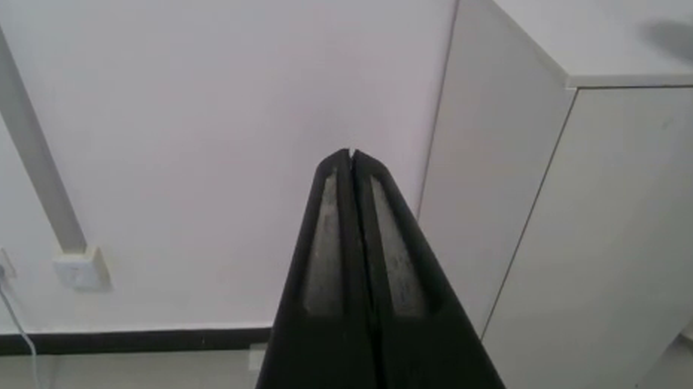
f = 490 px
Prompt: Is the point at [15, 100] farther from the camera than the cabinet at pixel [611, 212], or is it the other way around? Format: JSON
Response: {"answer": "point at [15, 100]"}

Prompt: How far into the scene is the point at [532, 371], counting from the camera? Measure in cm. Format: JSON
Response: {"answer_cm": 58.4}

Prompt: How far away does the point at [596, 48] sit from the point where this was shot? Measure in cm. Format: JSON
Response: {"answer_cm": 36.5}

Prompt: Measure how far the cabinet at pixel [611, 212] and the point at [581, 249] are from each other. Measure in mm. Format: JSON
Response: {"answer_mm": 45}

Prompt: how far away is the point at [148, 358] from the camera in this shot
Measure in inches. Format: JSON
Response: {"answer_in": 36.5}

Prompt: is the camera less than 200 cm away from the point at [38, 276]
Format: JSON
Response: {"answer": true}

